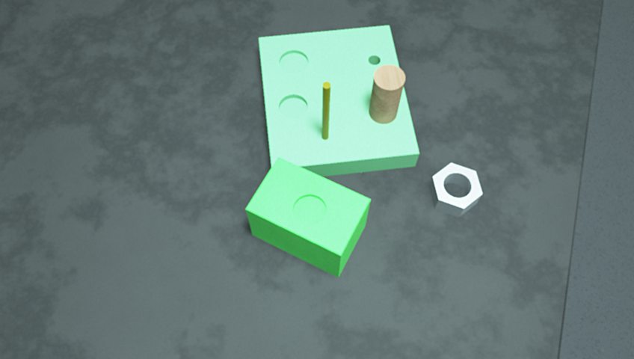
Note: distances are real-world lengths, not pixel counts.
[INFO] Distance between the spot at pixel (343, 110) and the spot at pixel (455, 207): 112 millimetres
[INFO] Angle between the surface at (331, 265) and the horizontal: 90 deg
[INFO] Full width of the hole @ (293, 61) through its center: 23 millimetres
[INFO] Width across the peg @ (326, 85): 6 millimetres
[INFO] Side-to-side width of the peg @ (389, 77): 22 millimetres
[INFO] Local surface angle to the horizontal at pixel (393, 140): 0 deg
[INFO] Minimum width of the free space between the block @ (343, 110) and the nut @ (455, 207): 20 millimetres
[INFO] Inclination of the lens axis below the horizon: 63 deg
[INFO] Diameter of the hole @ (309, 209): 22 millimetres
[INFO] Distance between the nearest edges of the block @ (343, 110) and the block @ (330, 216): 5 millimetres
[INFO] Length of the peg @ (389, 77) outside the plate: 44 millimetres
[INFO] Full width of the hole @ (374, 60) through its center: 10 millimetres
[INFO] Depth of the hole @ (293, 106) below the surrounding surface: 5 millimetres
